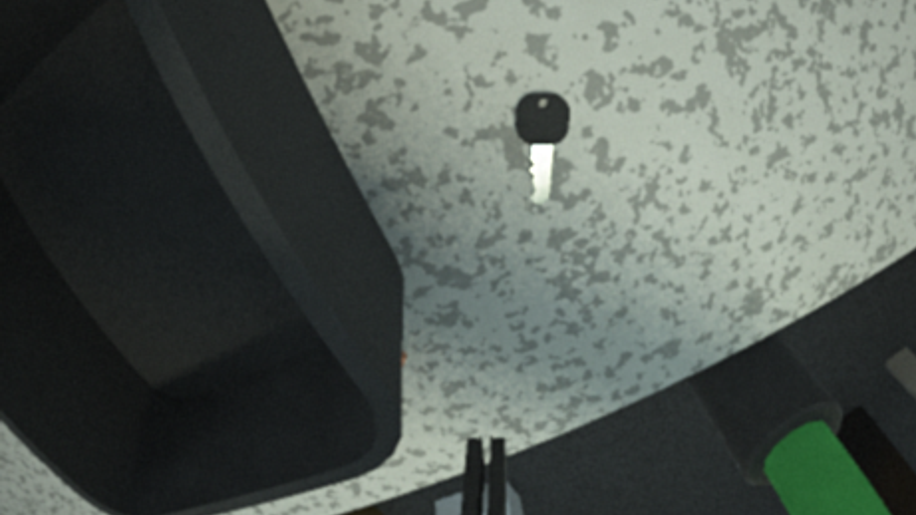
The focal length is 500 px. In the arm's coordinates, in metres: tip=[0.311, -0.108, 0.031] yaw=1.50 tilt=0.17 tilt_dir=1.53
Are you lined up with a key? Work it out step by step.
Key: pixel (541, 134)
Where the gripper would land: (458, 273)
Error right in the image ≈ 0.036 m
Error up in the image ≈ 0.059 m
Image right, in the arm's axes = (cos(yaw), sin(yaw)) = (cos(1.50), sin(1.50)) = (0.071, 0.997)
Image up, in the arm's axes = (-sin(yaw), cos(yaw)) = (-0.997, 0.071)
Move = error right · image right + error up · image up = 0.036 · (0.071, 0.997) + 0.059 · (-0.997, 0.071) = (-0.056, 0.040) m
New position = tip + move = (0.311, -0.108) + (-0.056, 0.040) = (0.255, -0.068) m
Length of the move = √((-0.056)² + 0.040²) = 0.069 m
Lined up (within 0.02 m)? 0.069 ≥ 0.02, so no
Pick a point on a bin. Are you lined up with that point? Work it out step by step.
Bin: pixel (155, 251)
Where the gripper would land: (458, 273)
Error right in the image ≈ -0.133 m
Error up in the image ≈ 0.031 m
Image right, in the arm's axes = (cos(yaw), sin(yaw)) = (cos(1.50), sin(1.50)) = (0.071, 0.997)
Image up, in the arm's axes = (-sin(yaw), cos(yaw)) = (-0.997, 0.071)
Move = error right · image right + error up · image up = -0.133 · (0.071, 0.997) + 0.031 · (-0.997, 0.071) = (-0.040, -0.130) m
New position = tip + move = (0.311, -0.108) + (-0.040, -0.130) = (0.271, -0.238) m
Length of the move = √((-0.040)² + (-0.130)²) = 0.136 m
Lined up (within 0.02 m)? 0.136 ≥ 0.02, so no
